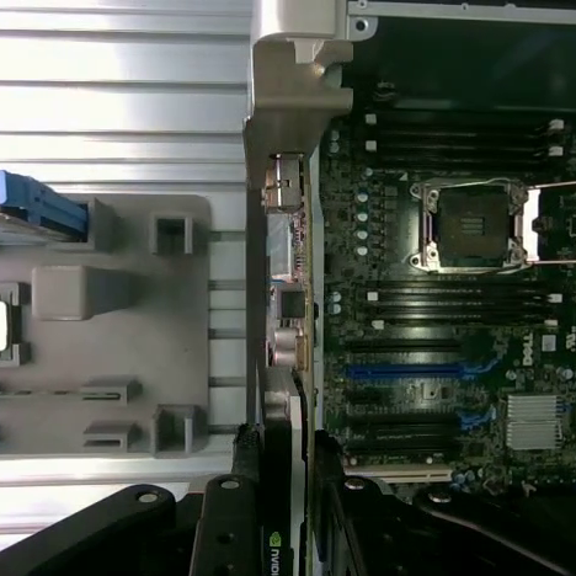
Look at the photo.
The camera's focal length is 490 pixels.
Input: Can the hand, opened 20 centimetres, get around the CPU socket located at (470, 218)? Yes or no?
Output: Yes.
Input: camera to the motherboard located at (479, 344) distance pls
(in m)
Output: 0.392 metres.
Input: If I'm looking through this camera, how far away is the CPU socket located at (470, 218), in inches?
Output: 15.2 inches.
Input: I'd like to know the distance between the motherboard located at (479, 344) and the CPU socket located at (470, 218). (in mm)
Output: 102 millimetres.
